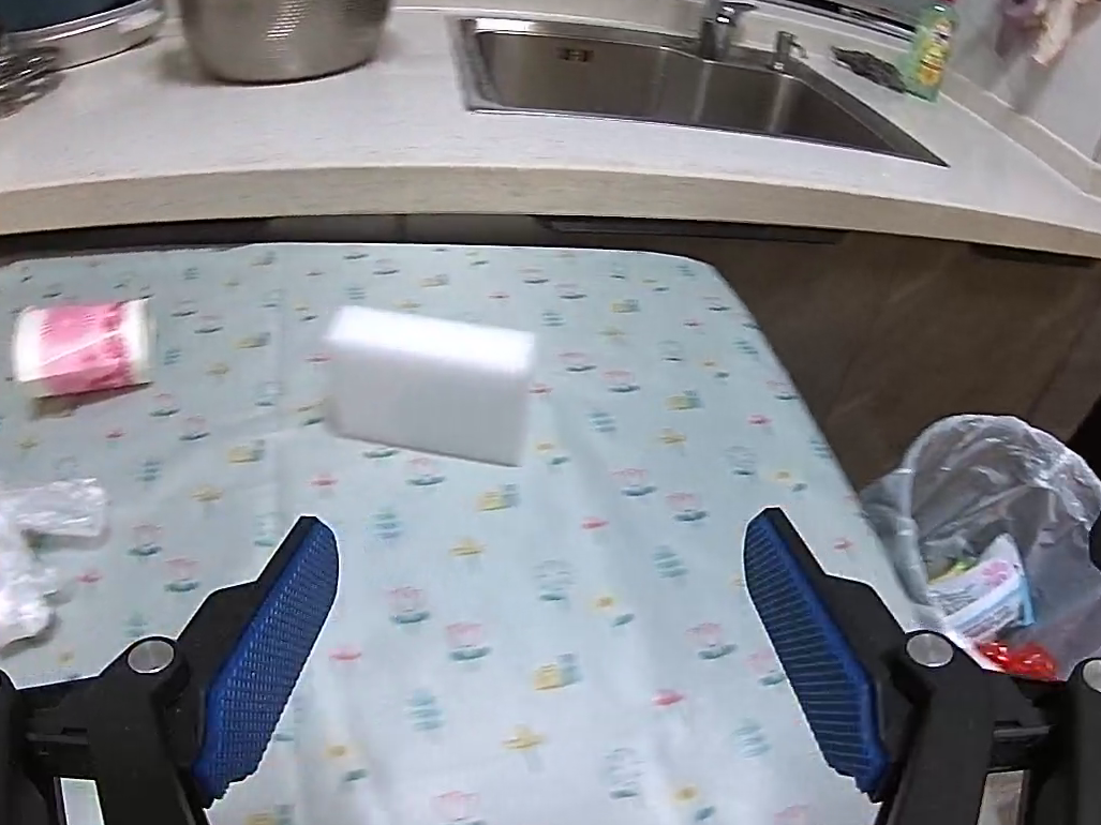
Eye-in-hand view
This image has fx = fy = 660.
Locate a pink-printed roll and estimate the distance from the camera (millimeters).
Answer:
(85, 348), 319mm
Locate the floral tablecloth with one point.
Answer:
(556, 718)
Point to a steel bowl, then give the depth in millimeters.
Answer:
(288, 11), 533mm
Find a sink and give the pixel.
Answer:
(696, 86)
